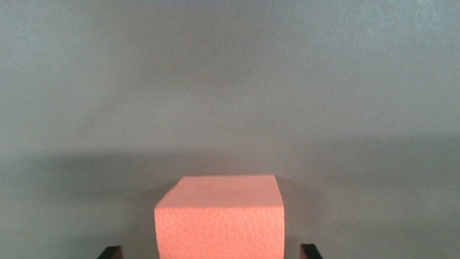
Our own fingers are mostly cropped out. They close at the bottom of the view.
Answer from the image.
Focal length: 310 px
As viewed from the wrist camera, by how much is the orange block at (219,215) above or below the gripper's line? Give it in millimeters.
Up by 28 mm

Lateral offset, tool tip to the orange block at (219,215)? Give it in millimeters.
Right by 5 mm

